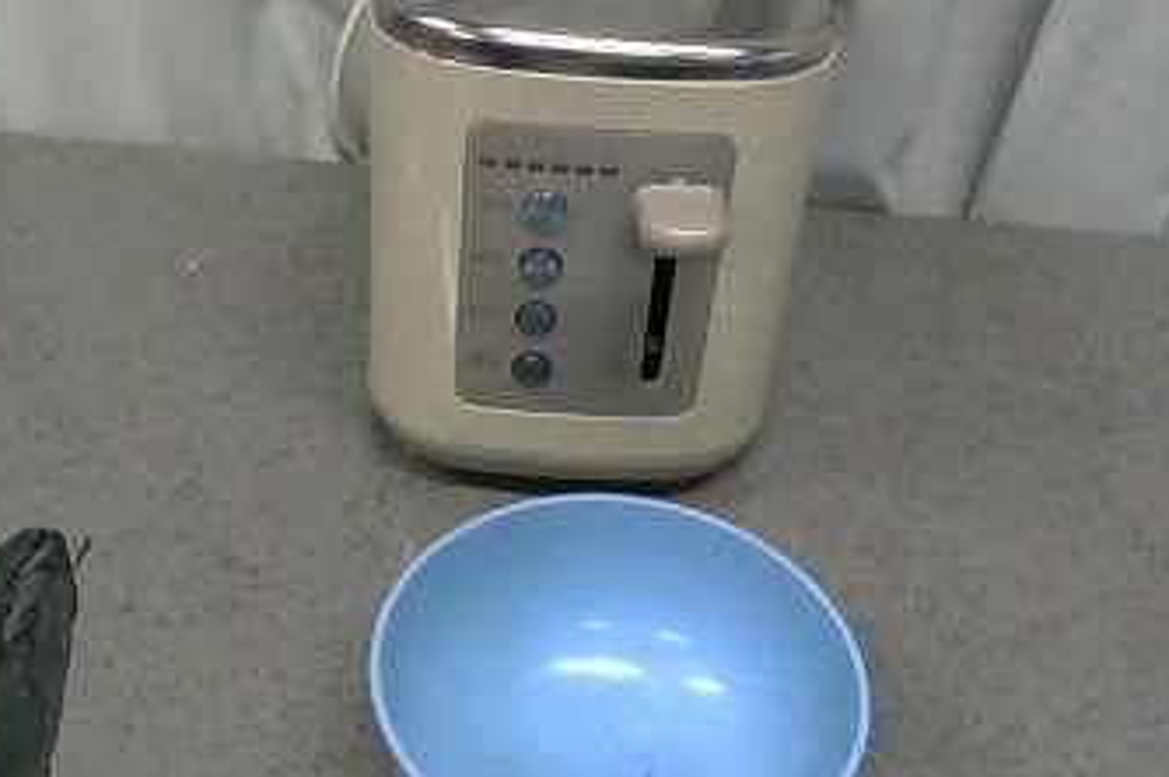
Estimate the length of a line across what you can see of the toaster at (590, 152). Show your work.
True span ≈ 14.1 cm
Edges: (374, 135), (810, 171)
Span in the image = sqrt((810 - 374)^2 + (171 - 135)^2) = 437 px
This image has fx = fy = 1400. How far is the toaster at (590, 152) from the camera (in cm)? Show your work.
Depth = focal length * true span / span in the image = 1400 * 14.1 / 437 = 45.2 cm
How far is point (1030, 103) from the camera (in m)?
0.675
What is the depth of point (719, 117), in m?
0.426
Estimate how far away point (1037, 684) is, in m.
0.458
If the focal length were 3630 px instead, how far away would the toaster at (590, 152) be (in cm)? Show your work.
Depth = focal length * true span / span in the image = 3630 * 14.1 / 437 = 117.1 cm
